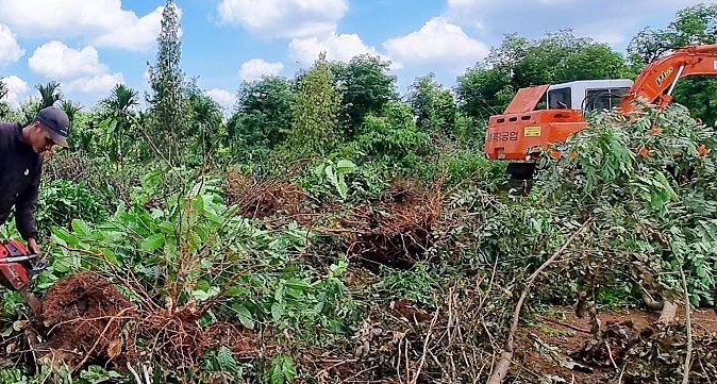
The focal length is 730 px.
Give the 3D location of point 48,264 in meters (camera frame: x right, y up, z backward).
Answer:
(-1.93, -0.45, -4.40)

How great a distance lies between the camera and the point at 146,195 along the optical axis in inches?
209

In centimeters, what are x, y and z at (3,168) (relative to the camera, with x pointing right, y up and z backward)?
(-197, 13, -391)

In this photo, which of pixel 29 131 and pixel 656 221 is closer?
pixel 29 131

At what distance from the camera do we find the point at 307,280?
4.59 meters

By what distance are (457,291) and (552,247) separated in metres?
0.73

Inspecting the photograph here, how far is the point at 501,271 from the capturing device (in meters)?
4.78

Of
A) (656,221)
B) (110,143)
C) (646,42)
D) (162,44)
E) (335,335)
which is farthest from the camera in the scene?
(646,42)

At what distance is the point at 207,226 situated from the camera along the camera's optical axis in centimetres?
405

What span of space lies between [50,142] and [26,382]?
1.31 meters

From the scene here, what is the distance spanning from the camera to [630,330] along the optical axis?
420cm

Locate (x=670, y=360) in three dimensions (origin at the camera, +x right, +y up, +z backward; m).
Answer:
(1.50, -0.82, -3.74)

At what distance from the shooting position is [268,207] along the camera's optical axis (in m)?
7.40

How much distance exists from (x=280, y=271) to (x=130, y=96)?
15740mm

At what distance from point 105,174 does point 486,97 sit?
19.4 meters

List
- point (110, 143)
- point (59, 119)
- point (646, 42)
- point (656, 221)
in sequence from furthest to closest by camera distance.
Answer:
point (646, 42), point (110, 143), point (656, 221), point (59, 119)

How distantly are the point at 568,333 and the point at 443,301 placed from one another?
4.36 ft

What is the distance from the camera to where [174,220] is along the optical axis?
13.1 feet

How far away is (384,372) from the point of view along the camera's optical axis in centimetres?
425

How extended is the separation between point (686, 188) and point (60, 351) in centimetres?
559

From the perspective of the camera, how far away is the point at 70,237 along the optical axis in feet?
14.1

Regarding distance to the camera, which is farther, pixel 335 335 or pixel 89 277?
pixel 335 335

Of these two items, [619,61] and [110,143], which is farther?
[619,61]
